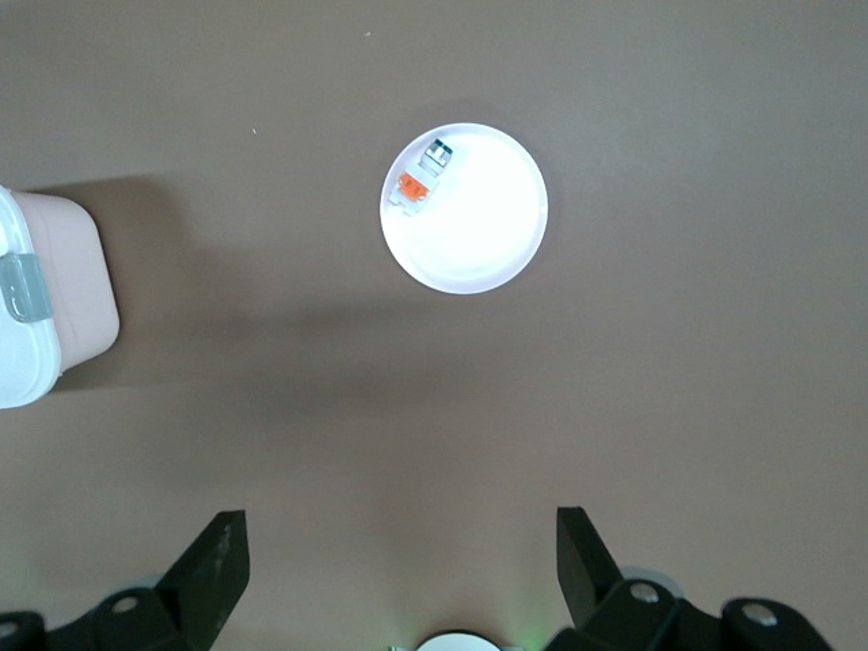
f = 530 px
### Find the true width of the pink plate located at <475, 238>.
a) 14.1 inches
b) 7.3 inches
b

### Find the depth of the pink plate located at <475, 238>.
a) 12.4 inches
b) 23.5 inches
b

